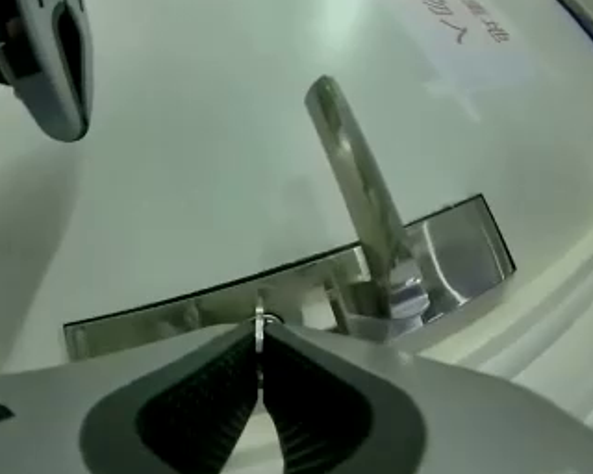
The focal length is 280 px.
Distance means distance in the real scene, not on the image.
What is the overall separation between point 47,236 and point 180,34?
225 millimetres

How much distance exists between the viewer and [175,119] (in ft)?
0.651

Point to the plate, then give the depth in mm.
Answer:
(204, 306), 168 mm

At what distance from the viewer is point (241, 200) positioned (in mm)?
192

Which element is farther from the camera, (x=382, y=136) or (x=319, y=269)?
(x=382, y=136)

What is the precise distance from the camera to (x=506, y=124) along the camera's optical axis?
239mm

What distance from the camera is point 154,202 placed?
0.184 m

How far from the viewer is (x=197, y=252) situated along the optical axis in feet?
0.594

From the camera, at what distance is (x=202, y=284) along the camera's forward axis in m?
0.177

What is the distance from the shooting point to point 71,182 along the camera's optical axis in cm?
17.5

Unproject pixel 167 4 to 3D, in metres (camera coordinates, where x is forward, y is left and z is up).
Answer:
(0.221, 0.138, 0.253)

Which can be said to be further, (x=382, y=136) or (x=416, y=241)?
(x=382, y=136)

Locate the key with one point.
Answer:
(258, 324)

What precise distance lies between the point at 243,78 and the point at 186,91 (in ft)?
0.170

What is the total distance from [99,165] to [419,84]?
29.6 centimetres

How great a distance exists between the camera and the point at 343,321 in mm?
171

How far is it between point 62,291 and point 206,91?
0.195 m

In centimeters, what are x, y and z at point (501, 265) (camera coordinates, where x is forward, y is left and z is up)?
(19.9, -16.0, -2.7)

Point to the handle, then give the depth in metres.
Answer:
(354, 180), 0.136 metres

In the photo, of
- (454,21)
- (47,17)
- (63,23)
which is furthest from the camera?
(454,21)
